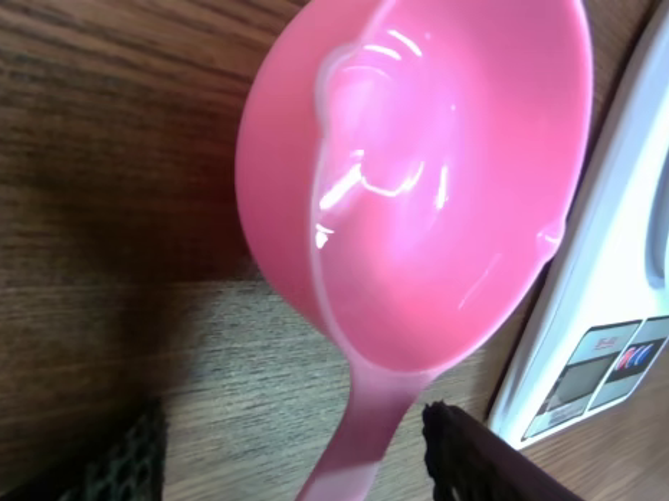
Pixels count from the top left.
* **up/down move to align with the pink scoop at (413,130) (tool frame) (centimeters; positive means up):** +5.3
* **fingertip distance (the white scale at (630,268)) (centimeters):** 15.2
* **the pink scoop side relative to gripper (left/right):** right
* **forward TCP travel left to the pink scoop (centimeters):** 3.5
